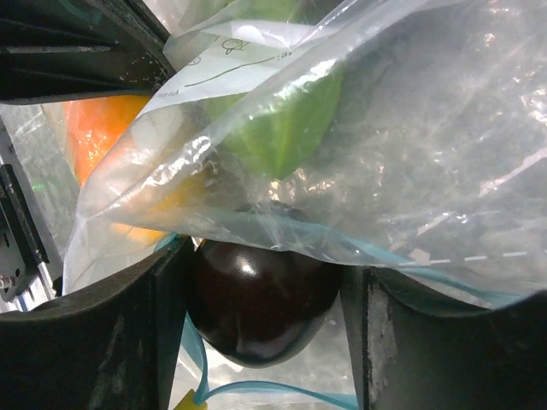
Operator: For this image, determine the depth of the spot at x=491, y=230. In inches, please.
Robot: Estimated at 5.0 inches.
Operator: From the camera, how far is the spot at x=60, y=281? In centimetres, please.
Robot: The depth is 29.7 centimetres.
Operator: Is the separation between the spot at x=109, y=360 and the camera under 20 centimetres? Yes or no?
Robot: Yes
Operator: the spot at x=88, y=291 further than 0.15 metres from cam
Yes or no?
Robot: No
